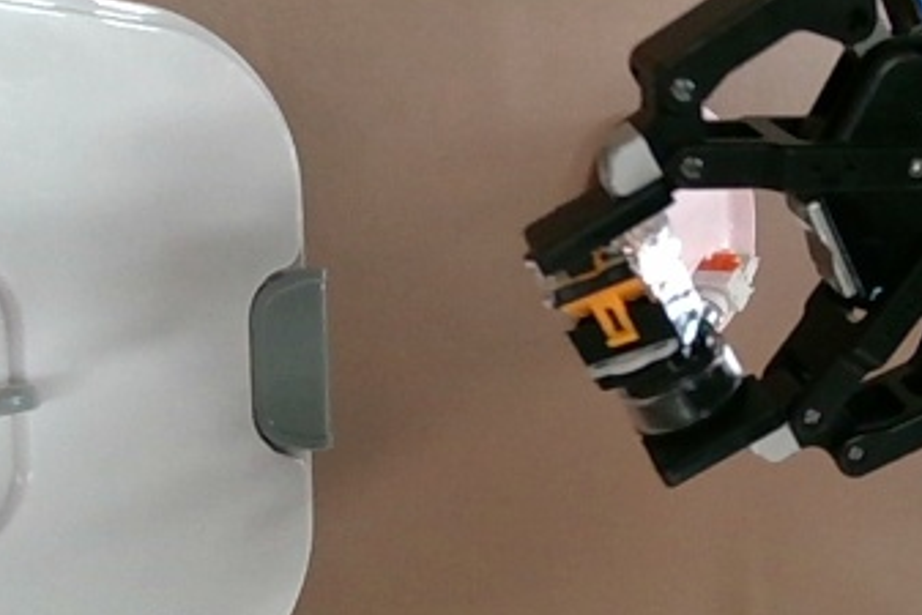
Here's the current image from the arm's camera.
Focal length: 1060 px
**The grey latch at (291, 345) — real length? Tell me briefly.**
Looks like 6.1 centimeters.

**Give me the width of the grey latch at (291, 345), please. Tell me briefly.**
2.5 centimeters, roughly.

**Need depth of the grey latch at (291, 345) from the camera. Tell me briefly.**
The depth is 36.4 centimeters.

